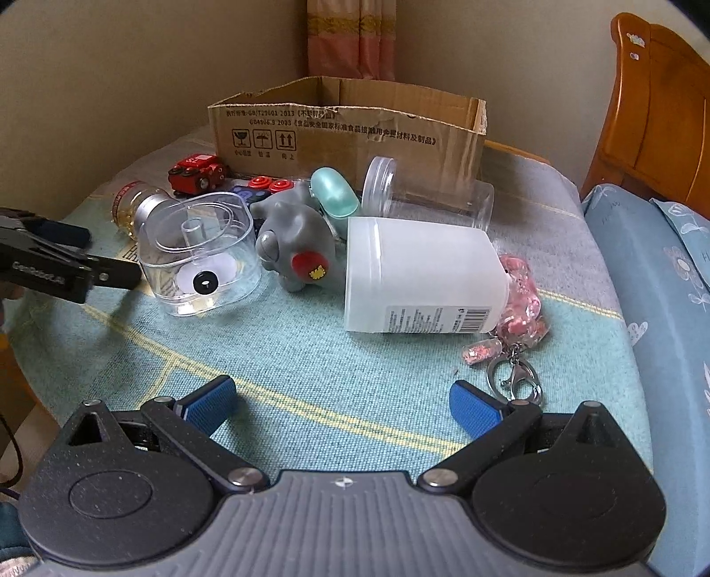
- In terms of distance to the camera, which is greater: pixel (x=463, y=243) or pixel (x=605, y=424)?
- pixel (x=463, y=243)
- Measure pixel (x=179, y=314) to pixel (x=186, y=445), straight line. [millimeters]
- 136 mm
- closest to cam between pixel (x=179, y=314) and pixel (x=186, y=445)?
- pixel (x=186, y=445)
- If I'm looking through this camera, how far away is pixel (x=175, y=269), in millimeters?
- 173 mm
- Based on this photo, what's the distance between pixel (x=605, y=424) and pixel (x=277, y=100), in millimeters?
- 440 mm
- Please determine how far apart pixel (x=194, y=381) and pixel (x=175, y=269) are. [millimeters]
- 66 mm
